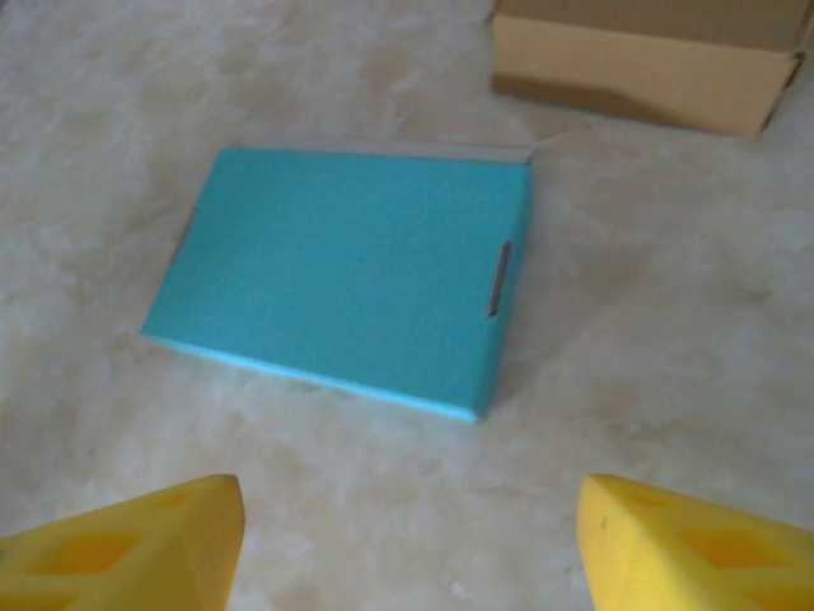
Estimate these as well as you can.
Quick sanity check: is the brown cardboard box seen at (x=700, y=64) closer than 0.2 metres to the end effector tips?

No

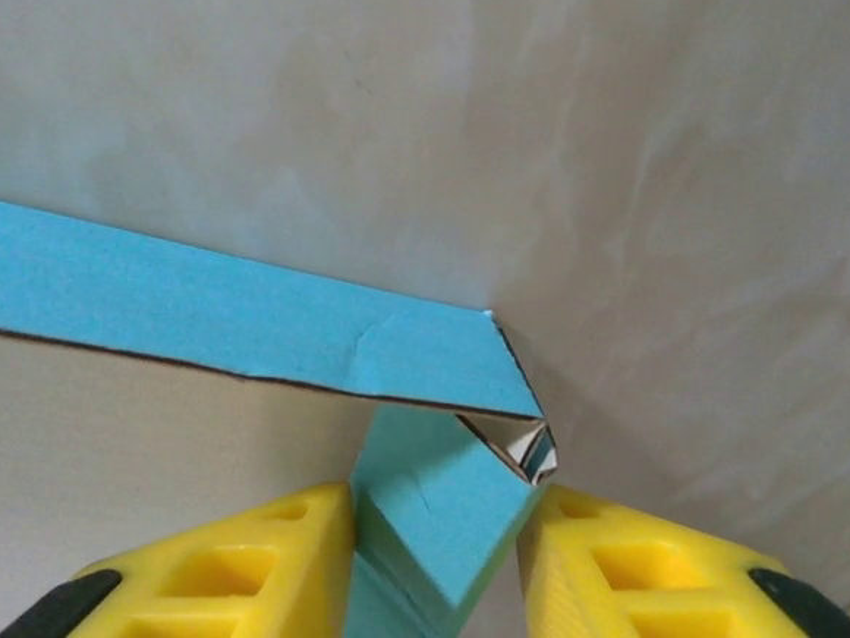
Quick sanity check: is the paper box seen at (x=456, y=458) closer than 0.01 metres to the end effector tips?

No

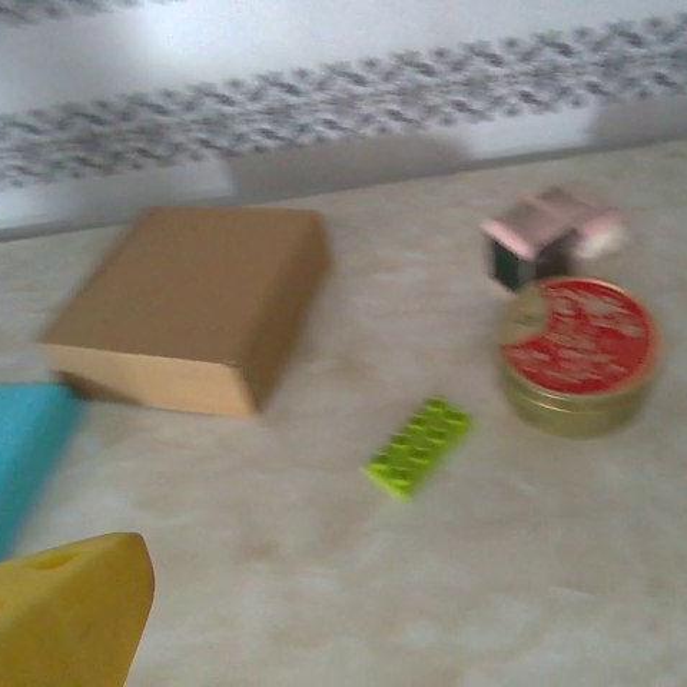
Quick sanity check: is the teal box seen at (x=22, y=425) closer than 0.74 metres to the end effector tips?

Yes

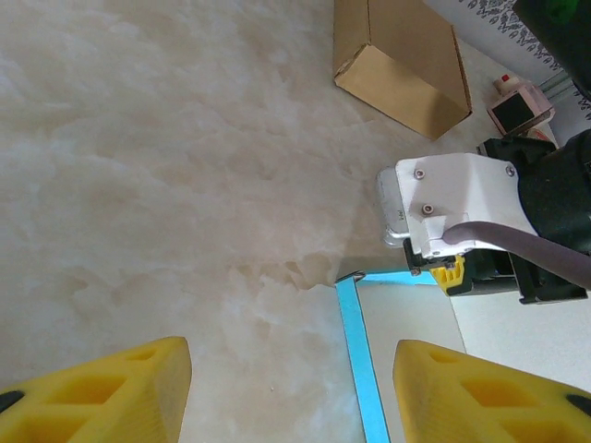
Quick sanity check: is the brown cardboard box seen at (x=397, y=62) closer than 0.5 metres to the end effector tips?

Yes

